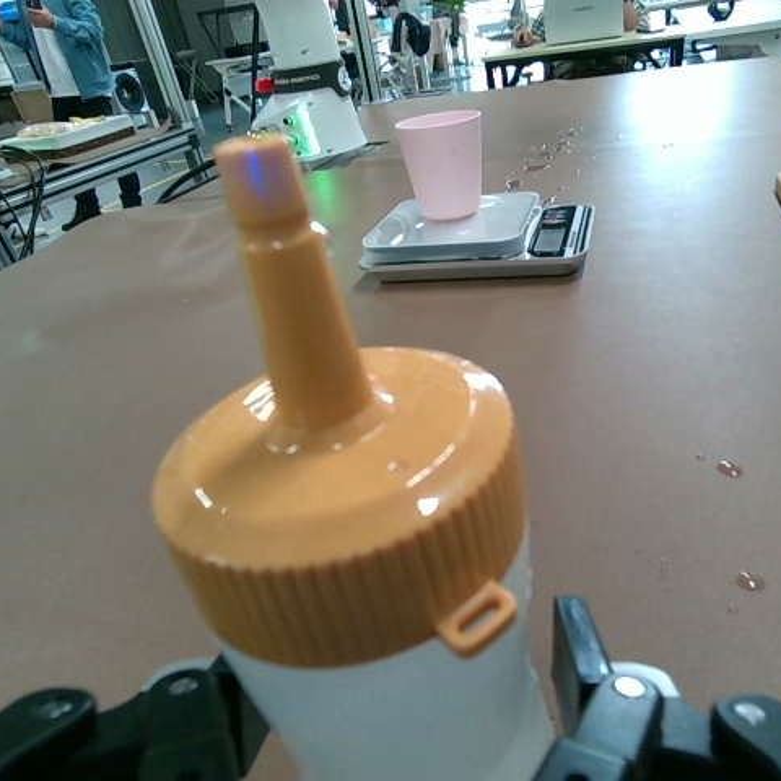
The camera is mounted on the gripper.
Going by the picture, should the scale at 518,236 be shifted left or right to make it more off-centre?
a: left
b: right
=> b
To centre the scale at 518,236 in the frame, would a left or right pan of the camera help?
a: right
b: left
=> a
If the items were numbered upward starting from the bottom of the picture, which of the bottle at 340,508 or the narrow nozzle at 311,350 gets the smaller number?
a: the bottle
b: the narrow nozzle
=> a
